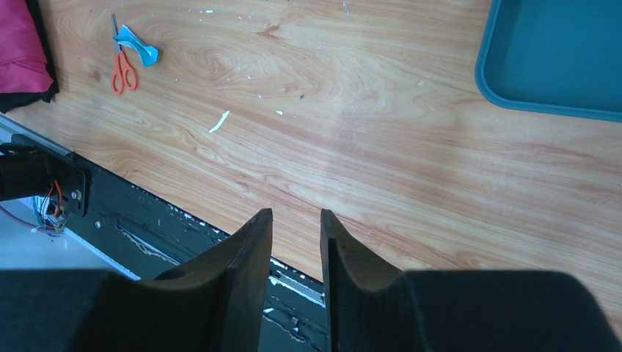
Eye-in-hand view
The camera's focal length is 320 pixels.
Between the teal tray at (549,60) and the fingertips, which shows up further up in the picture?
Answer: the teal tray at (549,60)
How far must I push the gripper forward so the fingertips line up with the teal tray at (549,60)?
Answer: approx. 0.096 metres
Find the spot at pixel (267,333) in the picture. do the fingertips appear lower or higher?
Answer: higher
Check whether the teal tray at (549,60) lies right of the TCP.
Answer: yes
